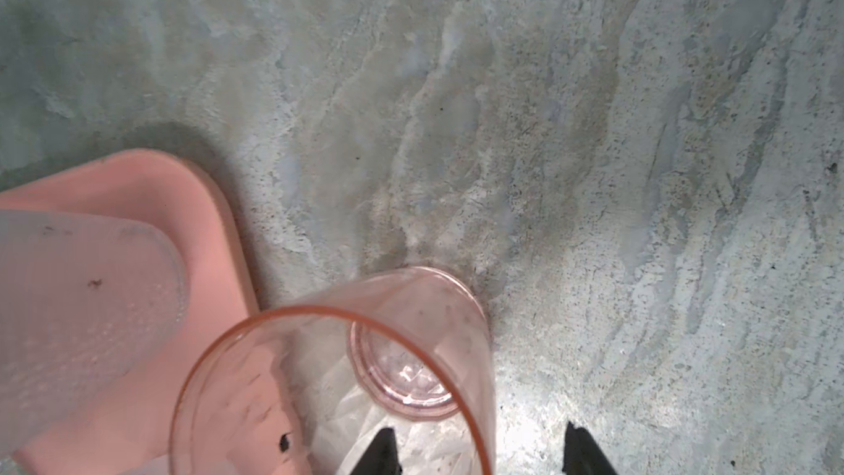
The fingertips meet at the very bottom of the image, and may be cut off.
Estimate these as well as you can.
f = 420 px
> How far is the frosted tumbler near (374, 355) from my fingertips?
Roughly 3.3 in.
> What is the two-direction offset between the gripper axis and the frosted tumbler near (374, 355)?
1.6 in to the left, 1.4 in down.
